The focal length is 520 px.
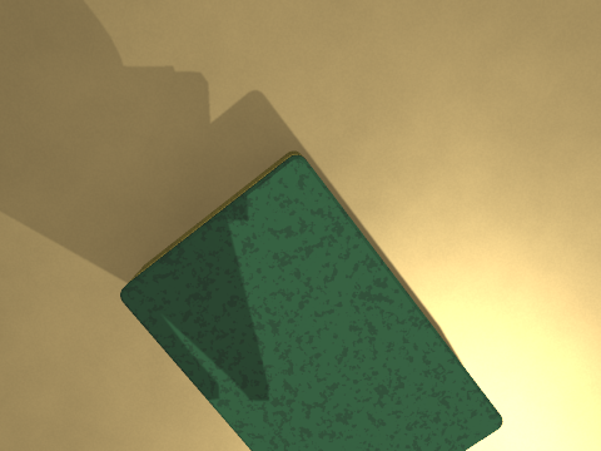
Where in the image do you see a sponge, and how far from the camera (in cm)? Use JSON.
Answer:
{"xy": [304, 328], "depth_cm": 15.6}

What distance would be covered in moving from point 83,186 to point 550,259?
6.42 inches

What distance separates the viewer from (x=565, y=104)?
0.176m

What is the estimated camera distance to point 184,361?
0.514 feet

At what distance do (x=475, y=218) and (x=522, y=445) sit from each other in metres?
0.089

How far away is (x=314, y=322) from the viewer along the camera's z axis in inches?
6.15

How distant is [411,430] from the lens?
165 millimetres

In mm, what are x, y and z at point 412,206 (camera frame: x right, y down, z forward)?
(38, -7, 180)

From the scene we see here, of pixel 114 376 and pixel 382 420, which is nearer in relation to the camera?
pixel 382 420

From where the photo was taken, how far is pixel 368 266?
0.154 m

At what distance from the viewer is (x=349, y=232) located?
5.96 inches

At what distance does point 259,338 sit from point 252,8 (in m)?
0.104

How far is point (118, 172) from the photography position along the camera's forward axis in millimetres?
172

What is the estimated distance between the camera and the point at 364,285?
0.155m

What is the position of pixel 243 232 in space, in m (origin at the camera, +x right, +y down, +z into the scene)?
(-0.017, 0.002, 0.150)

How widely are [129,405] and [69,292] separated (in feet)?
0.158
